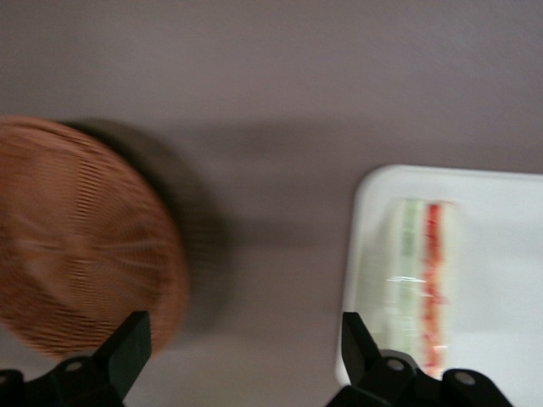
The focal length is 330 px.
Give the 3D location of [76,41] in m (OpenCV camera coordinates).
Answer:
(-0.189, -0.159, 0.313)

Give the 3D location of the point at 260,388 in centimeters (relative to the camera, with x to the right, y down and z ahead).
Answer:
(-1.6, 22.6, 40.8)

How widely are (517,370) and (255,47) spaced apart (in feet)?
1.275

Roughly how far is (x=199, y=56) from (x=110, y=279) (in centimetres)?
27.2

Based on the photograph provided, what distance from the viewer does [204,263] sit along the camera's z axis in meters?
0.364

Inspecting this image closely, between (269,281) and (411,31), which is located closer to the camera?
(411,31)

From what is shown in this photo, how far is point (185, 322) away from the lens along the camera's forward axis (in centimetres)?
39.9

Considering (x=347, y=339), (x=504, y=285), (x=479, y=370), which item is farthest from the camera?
(x=479, y=370)

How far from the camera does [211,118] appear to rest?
30.8cm

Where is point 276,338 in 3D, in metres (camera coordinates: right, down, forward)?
(0.003, 0.150, 0.376)

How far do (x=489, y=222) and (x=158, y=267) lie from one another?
0.324m

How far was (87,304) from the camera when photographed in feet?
1.340

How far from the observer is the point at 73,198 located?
0.361 meters

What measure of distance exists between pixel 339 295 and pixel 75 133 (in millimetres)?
293

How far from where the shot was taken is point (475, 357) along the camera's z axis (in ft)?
1.057

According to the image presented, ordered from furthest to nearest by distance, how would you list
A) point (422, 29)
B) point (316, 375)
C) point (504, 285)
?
point (316, 375) > point (504, 285) > point (422, 29)

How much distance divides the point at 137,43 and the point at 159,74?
33 mm

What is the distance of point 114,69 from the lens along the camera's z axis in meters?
0.314

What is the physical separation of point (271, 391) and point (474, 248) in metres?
0.288

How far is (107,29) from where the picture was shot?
11.92 inches

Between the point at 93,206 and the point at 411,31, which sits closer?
the point at 411,31

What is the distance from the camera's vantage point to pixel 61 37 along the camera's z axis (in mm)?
316

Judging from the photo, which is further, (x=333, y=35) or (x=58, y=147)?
(x=58, y=147)
